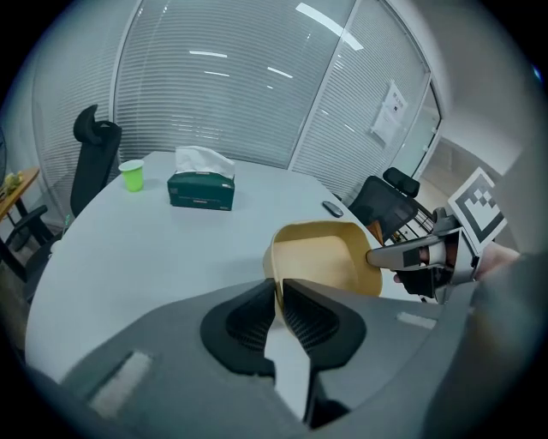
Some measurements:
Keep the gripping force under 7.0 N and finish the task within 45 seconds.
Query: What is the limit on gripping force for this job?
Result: The gripping force must stay under 7.0 N.
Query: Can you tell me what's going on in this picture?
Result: In an office-like room with glass partitions and blinds, a gripper reaches toward a yellowish open container on a white table, with another gripper at its right side and a tissue box and a cup further back.
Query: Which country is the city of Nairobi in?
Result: Nairobi is in Kenya.
Query: please estimate depth for the held container at pixel (321,258)
Answer in millimeters. Digits only.
Result: 168
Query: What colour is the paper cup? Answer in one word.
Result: Green
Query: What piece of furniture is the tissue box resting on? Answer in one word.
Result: Table
